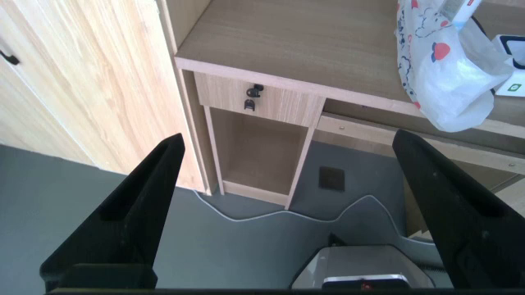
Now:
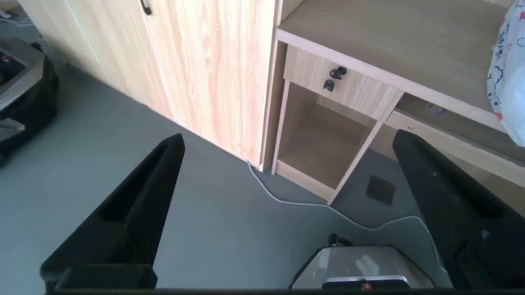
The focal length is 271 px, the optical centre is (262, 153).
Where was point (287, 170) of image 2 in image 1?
[236, 188]
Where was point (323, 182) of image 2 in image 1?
[275, 191]
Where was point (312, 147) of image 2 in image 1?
[255, 156]
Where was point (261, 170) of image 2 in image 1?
[209, 194]
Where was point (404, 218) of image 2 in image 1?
[359, 200]
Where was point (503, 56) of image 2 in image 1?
[406, 46]
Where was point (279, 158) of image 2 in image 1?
[224, 179]
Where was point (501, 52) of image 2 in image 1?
[404, 41]
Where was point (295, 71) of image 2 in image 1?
[211, 96]
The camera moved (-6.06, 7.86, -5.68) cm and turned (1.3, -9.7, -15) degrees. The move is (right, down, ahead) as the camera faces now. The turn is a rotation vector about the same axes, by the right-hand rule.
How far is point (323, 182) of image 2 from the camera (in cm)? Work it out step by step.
Same point in image 1: (275, 191)
Lens distortion: small
With the camera's turn undone = (275, 191) rotated by (-1.3, 9.7, 15) degrees = (310, 206)
Shift in y = 206 - 182 = 24 px
Pixels from centre = 206 - 153 = 53 px
Depth = (focal length × move down - pixels from centre × move ahead) / shift = (271 × 7.86 - 53 × (-5.68)) / 24 = (2130.06 - (-301.04)) / 24 = 2431.1 / 24 = 101.3 cm
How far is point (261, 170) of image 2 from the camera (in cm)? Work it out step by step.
Same point in image 1: (209, 194)
Lens distortion: small
With the camera's turn undone = (209, 194) rotated by (-1.3, 9.7, 15) degrees = (246, 190)
Shift in y = 190 - 170 = 20 px
Pixels from centre = 190 - 153 = 37 px
Depth = (focal length × move down - pixels from centre × move ahead) / shift = (271 × 7.86 - 37 × (-5.68)) / 20 = (2130.06 - (-210.16)) / 20 = 2340.22 / 20 = 117.0 cm
